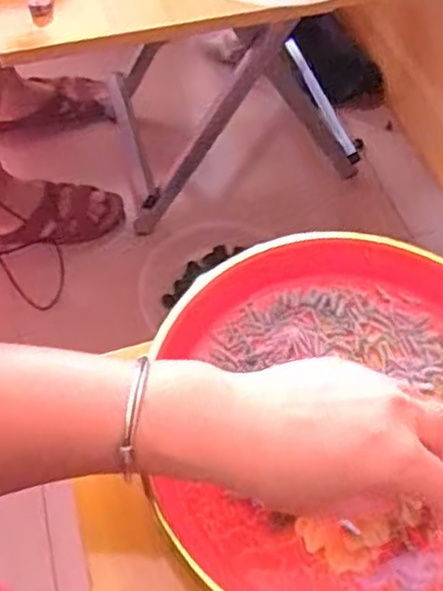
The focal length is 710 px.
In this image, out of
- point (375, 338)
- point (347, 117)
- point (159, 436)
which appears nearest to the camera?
point (159, 436)

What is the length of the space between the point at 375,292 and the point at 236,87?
0.56 metres

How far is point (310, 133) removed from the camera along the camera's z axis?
4.389 ft

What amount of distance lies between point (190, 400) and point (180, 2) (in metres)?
0.68

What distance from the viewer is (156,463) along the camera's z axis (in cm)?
30.4

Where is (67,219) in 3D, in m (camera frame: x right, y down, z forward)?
(-0.237, -0.119, 1.103)

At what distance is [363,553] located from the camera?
360 mm

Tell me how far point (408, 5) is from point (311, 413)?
1.04m

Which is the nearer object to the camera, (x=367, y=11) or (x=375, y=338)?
(x=375, y=338)

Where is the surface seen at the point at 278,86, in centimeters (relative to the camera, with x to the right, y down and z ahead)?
(10.8, -39.7, 131.4)

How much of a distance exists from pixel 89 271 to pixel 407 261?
0.74 metres

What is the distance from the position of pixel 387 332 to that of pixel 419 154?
917 millimetres

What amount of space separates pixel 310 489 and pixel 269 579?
0.07 m

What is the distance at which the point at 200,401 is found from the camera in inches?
11.89

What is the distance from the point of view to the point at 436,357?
418 mm

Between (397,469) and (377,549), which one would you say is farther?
(377,549)

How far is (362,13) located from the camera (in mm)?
1226

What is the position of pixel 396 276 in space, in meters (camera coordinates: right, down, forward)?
(0.111, -0.012, 0.445)

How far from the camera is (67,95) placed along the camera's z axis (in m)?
1.26

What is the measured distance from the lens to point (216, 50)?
1377 millimetres

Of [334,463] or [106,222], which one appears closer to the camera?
[334,463]

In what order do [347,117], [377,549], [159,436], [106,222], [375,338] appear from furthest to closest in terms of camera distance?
[347,117] → [106,222] → [375,338] → [377,549] → [159,436]

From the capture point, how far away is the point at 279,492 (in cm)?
30.9
